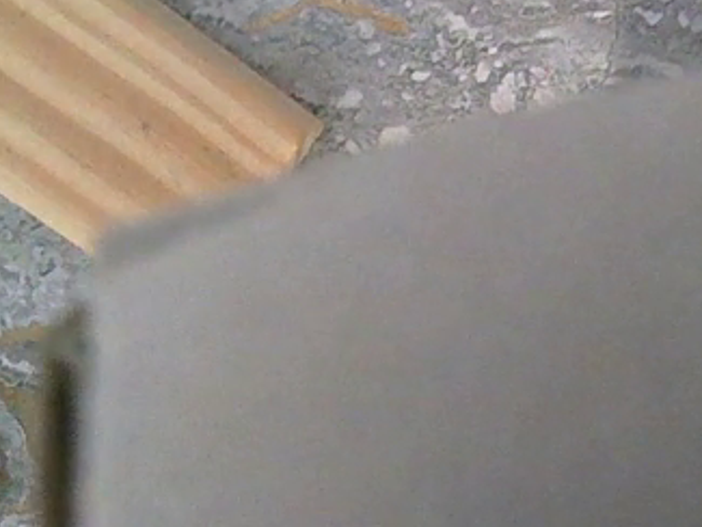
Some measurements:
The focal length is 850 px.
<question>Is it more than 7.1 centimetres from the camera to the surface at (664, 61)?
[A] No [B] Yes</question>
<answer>B</answer>
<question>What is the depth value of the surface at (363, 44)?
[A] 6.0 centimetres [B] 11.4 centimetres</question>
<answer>B</answer>
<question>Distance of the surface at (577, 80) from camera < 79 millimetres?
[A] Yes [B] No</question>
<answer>B</answer>
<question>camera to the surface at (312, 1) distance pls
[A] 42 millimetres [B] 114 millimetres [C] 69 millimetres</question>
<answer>B</answer>
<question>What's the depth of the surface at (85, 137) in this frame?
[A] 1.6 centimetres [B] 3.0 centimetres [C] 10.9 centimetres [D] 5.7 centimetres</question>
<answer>C</answer>
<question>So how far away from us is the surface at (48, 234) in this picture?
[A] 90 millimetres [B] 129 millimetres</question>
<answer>B</answer>
